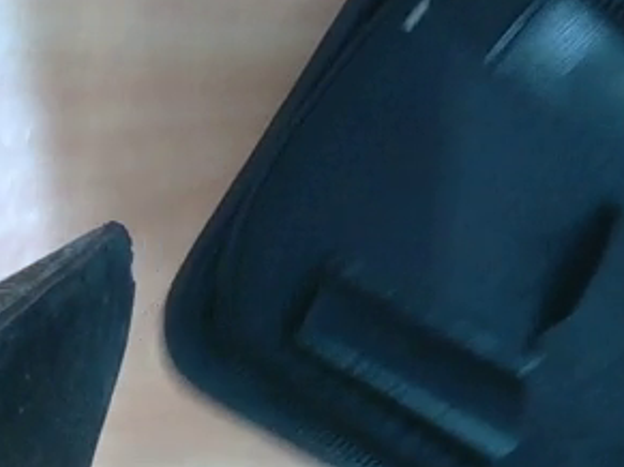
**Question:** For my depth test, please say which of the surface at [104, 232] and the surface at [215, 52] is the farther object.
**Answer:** The surface at [215, 52]

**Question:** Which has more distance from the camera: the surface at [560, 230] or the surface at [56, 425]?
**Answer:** The surface at [560, 230]

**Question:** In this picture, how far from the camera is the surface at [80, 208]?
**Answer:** Approx. 211 millimetres

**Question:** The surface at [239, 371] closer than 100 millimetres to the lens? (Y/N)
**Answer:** N

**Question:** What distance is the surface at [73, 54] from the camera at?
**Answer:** Approx. 200 millimetres

